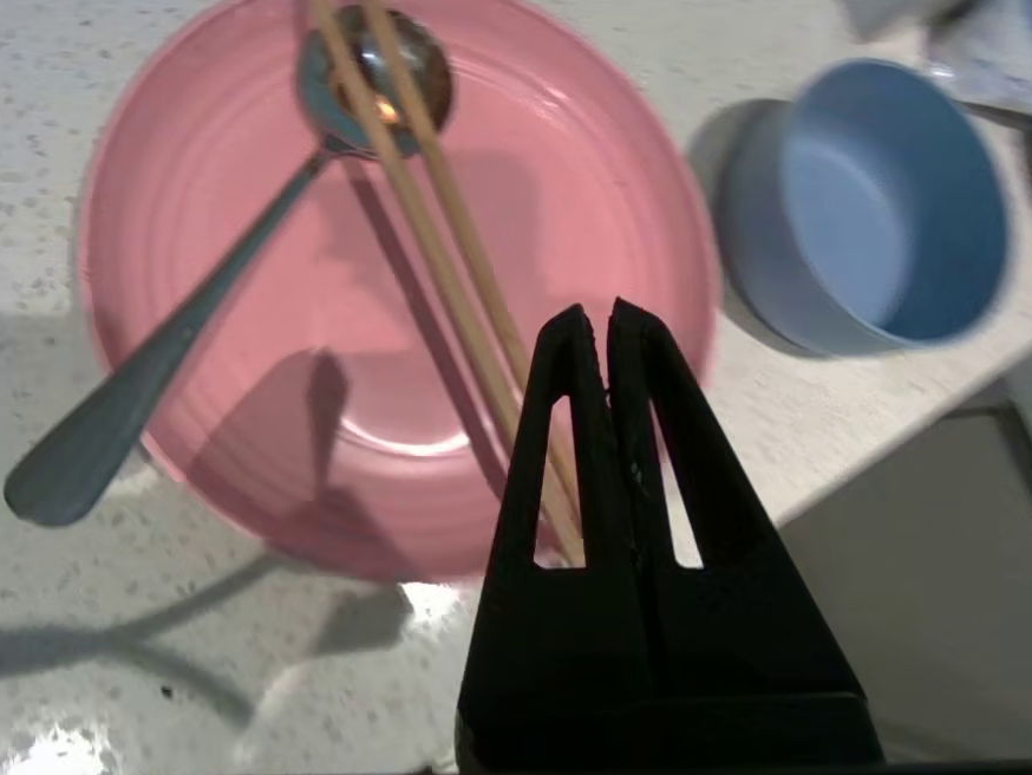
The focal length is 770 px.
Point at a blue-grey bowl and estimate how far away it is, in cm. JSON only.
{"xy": [862, 213], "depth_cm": 33.0}
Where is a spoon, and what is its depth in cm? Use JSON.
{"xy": [59, 479], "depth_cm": 18.8}
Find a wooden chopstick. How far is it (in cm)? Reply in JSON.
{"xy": [501, 402], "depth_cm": 25.4}
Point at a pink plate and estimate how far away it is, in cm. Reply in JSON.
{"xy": [317, 419], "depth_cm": 24.0}
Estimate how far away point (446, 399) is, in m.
0.256
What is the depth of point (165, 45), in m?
0.226
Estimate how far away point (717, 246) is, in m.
0.311
